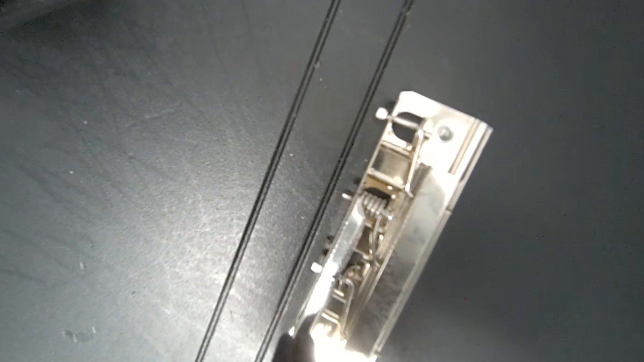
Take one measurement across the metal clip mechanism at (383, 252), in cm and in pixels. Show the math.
Actual size ~ 2.9 cm
Edges: (338, 230), (420, 271)
Size in pixels = sqrt((420 - 338)**2 + (271 - 230)**2) = 92 px
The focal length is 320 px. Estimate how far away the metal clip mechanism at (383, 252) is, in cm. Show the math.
Depth = focal length * actual size / size in pixels = 320 * 2.9 / 92 = 10.1 cm
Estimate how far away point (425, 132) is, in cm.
9.7
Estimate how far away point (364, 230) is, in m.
0.101
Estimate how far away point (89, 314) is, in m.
0.124
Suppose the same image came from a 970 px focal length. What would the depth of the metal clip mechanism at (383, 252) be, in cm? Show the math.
Depth = focal length * actual size / size in pixels = 970 * 2.9 / 92 = 30.6 cm
